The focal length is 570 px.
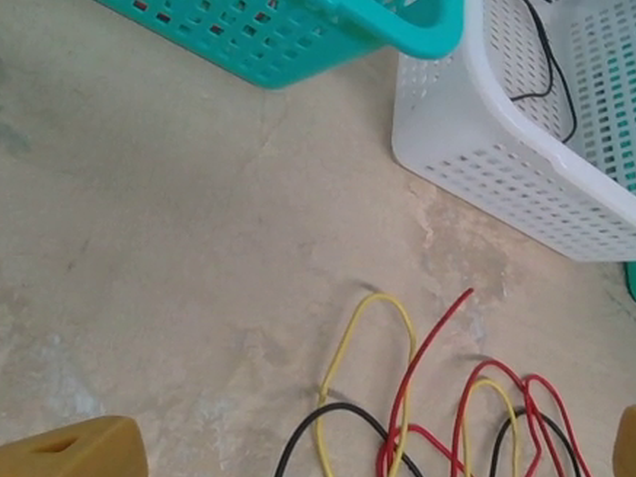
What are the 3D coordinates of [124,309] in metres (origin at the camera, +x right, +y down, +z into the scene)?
(-0.076, 0.028, 0.231)

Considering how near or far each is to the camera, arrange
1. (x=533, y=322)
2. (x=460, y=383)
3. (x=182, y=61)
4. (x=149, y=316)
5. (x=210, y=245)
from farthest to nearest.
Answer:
(x=533, y=322), (x=460, y=383), (x=182, y=61), (x=210, y=245), (x=149, y=316)

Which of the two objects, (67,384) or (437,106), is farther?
(437,106)

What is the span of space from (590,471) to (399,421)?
0.538 feet

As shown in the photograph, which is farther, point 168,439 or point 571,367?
point 571,367

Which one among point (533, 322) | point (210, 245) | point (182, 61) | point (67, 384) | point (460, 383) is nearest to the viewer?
point (67, 384)

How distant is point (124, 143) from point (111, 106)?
1.8 cm

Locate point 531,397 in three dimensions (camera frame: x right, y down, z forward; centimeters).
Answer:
(13.3, 9.9, 34.2)

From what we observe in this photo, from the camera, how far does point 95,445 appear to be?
0.278 ft

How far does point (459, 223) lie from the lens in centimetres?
36.3

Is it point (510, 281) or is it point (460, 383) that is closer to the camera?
point (460, 383)

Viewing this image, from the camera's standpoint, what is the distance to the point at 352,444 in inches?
10.53

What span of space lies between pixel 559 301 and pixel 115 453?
37.0cm

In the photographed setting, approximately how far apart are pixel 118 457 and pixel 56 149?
0.178m

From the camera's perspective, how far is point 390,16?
215 mm

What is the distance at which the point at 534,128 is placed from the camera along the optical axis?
24.9cm

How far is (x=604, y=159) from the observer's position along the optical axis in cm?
44.3

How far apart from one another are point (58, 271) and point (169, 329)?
47mm

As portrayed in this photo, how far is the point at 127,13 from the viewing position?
0.882 ft

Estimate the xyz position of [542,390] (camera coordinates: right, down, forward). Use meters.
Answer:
(0.145, 0.098, 0.355)

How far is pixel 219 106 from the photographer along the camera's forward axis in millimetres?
288

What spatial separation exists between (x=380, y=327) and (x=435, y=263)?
0.207 ft

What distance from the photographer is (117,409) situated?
0.218 m
